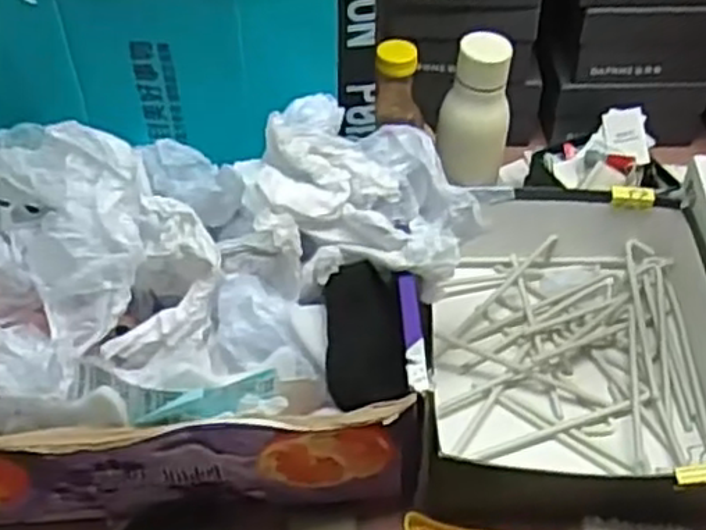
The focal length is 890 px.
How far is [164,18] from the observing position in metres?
0.71

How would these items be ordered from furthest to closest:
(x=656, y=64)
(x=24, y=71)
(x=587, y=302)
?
1. (x=656, y=64)
2. (x=587, y=302)
3. (x=24, y=71)

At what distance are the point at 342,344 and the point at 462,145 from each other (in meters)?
0.27

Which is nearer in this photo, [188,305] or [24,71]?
[188,305]

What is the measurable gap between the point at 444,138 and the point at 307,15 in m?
0.19

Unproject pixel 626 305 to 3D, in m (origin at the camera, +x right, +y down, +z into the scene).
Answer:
(0.264, 0.039, 0.843)

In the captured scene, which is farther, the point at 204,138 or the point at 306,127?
the point at 204,138

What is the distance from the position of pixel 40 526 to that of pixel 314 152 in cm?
36.7

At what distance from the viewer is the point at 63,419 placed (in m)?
0.65

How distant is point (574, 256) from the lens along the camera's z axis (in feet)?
2.90

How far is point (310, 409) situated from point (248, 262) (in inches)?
5.26

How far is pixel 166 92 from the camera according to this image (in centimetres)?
76.0

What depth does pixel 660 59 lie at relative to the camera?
3.151 feet

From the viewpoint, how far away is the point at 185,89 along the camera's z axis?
75.4cm

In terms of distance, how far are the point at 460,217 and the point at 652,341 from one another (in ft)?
0.79

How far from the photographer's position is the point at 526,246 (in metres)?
0.89

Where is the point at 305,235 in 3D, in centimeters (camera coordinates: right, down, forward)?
(-3.8, -2.4, 72.0)

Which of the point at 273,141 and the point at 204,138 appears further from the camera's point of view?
the point at 204,138

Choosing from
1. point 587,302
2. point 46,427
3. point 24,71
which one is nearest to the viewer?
point 46,427

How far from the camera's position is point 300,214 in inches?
27.07

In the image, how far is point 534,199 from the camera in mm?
882

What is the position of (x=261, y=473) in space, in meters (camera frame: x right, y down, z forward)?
(-0.068, 0.157, 0.672)

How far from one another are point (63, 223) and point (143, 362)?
0.12 m
